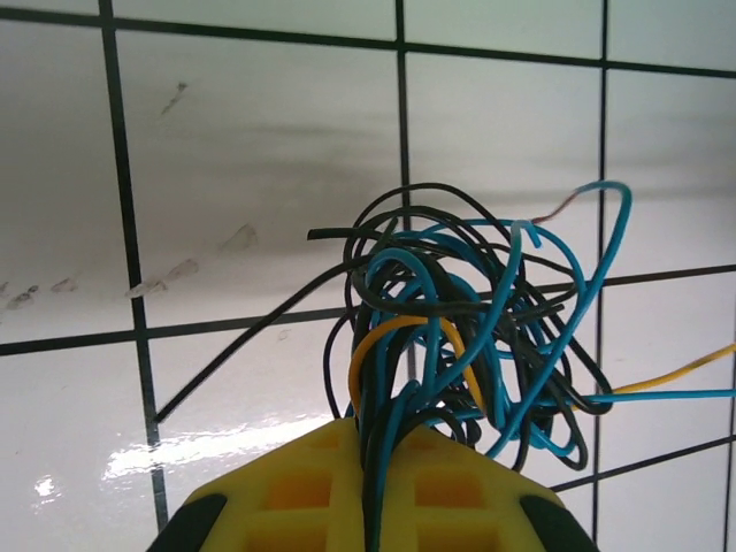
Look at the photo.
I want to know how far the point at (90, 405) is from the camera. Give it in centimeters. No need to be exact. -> 15
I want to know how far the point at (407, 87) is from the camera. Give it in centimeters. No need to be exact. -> 17
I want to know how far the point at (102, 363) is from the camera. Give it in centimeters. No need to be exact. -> 15
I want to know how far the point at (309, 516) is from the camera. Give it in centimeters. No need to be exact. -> 6
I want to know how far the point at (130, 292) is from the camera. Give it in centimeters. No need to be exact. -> 15
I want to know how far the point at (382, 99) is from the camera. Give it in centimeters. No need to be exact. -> 17
